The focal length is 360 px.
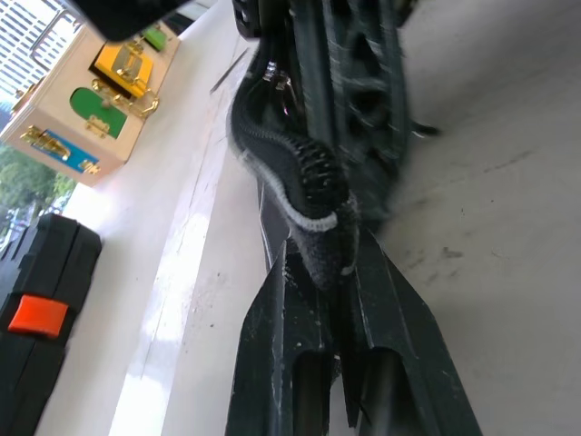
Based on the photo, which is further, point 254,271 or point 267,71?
point 254,271

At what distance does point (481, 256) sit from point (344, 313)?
8.2 centimetres

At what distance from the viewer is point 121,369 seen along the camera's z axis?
24.0 centimetres

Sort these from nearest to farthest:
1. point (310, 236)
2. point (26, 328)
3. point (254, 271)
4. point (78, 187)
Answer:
point (310, 236)
point (254, 271)
point (26, 328)
point (78, 187)

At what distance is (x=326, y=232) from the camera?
0.202 feet

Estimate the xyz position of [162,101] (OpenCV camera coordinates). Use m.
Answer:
(-0.175, -0.164, 0.481)

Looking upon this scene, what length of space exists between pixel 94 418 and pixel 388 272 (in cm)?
24.7

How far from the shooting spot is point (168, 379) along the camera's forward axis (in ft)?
0.666

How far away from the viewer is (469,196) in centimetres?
13.8

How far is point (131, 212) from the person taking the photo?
36.6cm

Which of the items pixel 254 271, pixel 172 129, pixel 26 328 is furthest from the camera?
pixel 172 129

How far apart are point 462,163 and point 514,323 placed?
0.068 metres

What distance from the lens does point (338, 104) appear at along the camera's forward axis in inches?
3.71

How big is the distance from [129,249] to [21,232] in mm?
133

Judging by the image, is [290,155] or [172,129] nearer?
[290,155]

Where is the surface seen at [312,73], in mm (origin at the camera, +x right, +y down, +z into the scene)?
(5, -39, 93)

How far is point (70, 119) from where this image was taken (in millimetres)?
409

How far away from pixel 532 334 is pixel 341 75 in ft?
0.302

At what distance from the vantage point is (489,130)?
146 millimetres

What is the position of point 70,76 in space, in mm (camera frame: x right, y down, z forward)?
(-262, -174, 418)

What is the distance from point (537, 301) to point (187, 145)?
0.319 metres

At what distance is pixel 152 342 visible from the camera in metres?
0.231

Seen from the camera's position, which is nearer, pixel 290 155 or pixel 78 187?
pixel 290 155
